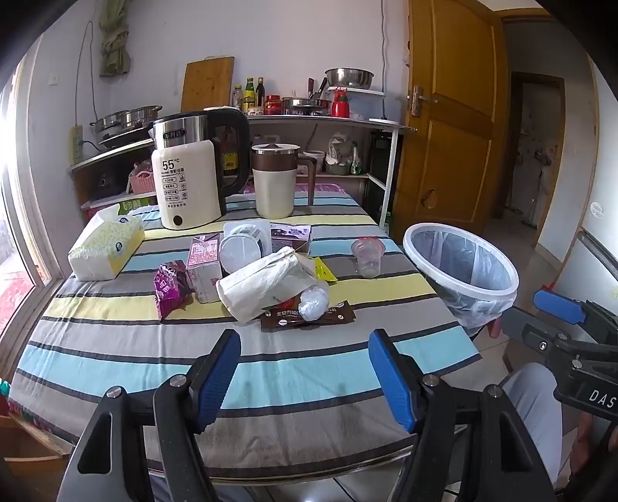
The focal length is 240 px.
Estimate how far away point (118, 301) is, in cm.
23.9
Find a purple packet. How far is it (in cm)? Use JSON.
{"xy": [172, 286], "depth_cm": 22.8}
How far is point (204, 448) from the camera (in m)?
0.125
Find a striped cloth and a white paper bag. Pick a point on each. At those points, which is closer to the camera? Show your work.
Striped cloth: at (305, 408), depth ≈ 16.2 cm
White paper bag: at (269, 281), depth ≈ 21.0 cm
Compare the depths: 16.2 < 21.0
Answer: striped cloth
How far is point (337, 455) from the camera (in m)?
0.129
